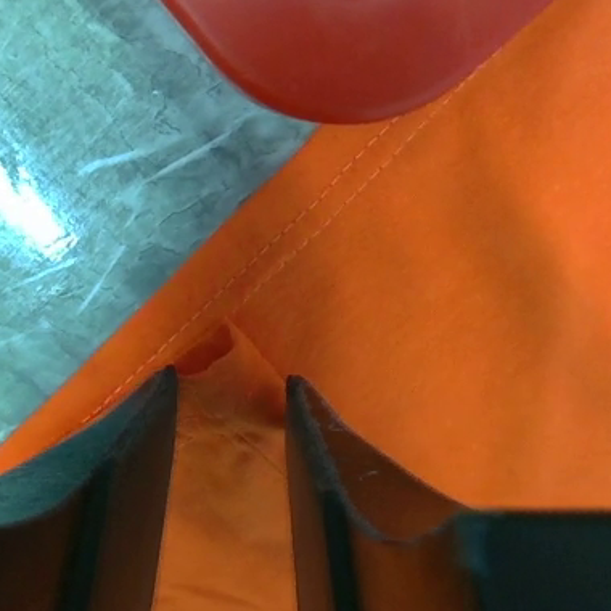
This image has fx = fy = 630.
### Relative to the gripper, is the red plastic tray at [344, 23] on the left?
no

